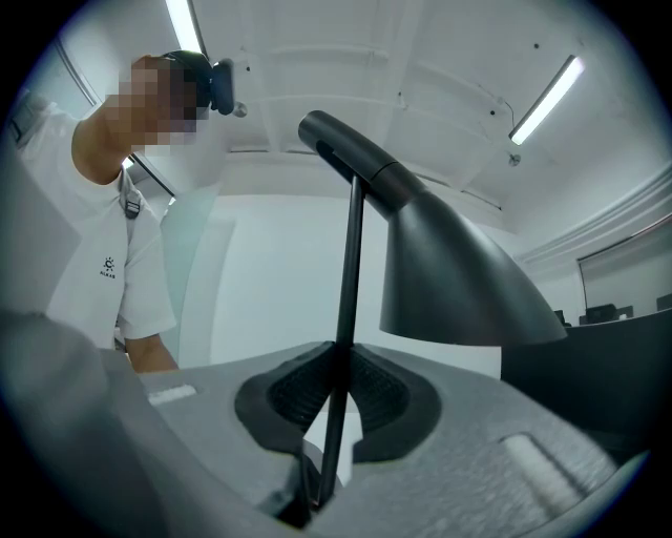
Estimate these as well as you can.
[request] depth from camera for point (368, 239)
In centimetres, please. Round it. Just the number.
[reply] 162
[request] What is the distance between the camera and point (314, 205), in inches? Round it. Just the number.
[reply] 67
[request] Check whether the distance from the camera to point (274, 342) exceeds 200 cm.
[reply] no
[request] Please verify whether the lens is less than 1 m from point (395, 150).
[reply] no
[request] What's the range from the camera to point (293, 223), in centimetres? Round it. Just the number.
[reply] 163
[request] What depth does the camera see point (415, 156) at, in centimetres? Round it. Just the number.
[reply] 203
